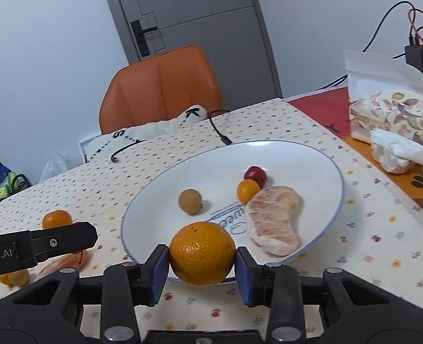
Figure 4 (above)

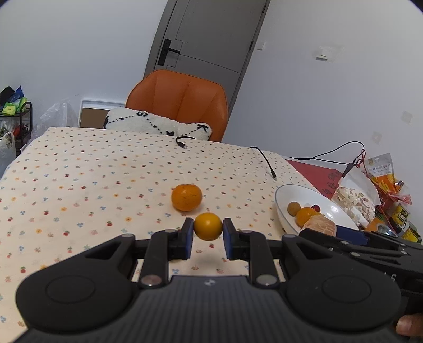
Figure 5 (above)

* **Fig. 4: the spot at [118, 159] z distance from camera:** 549 mm
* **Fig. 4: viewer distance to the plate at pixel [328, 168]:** 247 mm
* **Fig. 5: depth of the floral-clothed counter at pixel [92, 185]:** 257 mm
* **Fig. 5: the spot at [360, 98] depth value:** 732 mm
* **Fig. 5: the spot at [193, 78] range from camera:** 897 mm
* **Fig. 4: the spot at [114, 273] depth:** 84 mm
